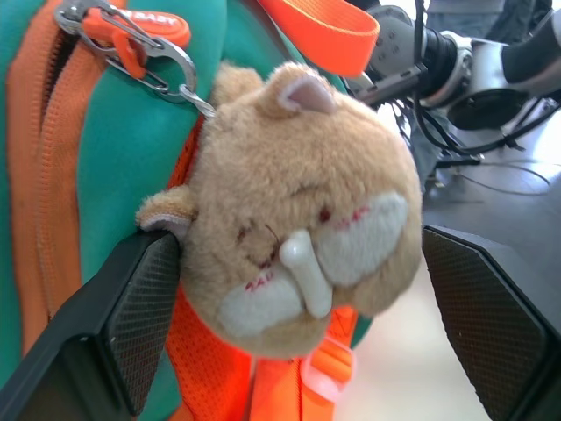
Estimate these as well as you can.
the plush toy how wide 67 millimetres
Can you tell how far the plush toy is from the camera? 85 millimetres
